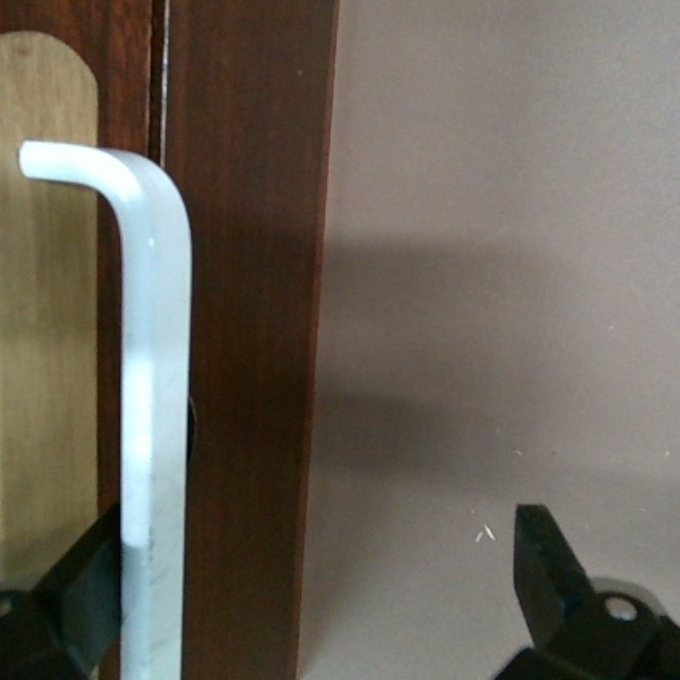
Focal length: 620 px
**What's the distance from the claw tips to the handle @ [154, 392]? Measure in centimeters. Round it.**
Distance from the fingertips to the handle @ [154, 392]: 7cm.

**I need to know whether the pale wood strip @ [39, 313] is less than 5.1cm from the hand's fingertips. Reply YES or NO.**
NO.

